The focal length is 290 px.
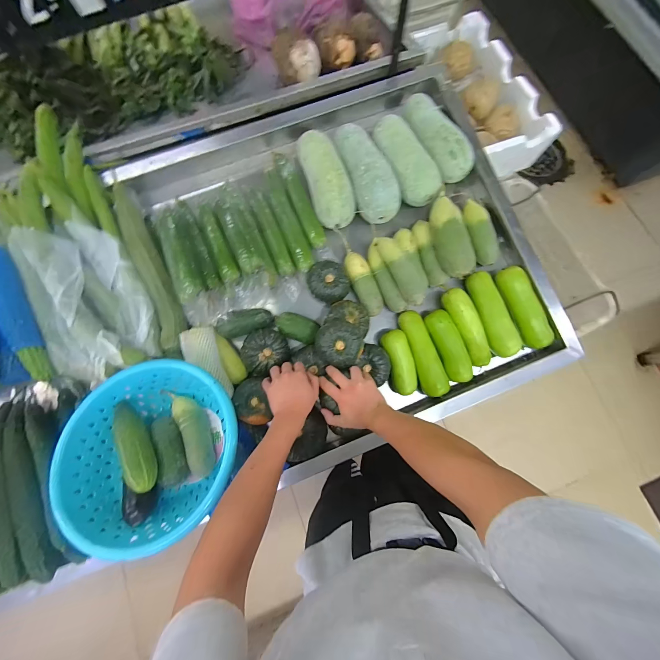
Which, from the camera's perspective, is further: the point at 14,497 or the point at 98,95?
the point at 98,95

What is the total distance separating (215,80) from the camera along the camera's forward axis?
2.848 ft

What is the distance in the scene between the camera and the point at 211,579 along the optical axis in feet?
1.01

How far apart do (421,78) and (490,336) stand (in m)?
0.71

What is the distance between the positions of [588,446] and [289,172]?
212.6cm

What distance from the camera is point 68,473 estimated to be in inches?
19.90

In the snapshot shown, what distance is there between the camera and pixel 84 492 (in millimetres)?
516

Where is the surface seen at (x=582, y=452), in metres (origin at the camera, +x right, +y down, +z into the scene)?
(1.473, 0.714, 1.686)

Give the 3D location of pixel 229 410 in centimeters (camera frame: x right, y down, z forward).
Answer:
(-18.2, 14.6, 52.6)

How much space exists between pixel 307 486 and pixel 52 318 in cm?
116.7

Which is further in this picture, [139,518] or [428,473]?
[139,518]

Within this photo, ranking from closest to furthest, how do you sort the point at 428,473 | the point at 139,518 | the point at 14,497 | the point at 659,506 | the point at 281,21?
1. the point at 428,473
2. the point at 139,518
3. the point at 14,497
4. the point at 281,21
5. the point at 659,506

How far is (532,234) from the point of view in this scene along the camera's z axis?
1.14m

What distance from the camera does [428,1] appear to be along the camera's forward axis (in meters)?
0.98

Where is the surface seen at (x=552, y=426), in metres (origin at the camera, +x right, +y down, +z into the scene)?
(1.352, 0.586, 1.761)

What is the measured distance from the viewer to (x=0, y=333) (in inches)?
24.79

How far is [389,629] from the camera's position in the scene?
24.0cm

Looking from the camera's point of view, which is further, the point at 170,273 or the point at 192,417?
the point at 170,273

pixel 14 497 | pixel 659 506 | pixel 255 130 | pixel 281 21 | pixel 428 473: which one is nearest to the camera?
pixel 428 473

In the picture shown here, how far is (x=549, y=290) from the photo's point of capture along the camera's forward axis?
71.1cm

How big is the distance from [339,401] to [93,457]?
1.592 feet

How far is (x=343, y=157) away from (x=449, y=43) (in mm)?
791

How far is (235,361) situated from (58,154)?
61.8cm
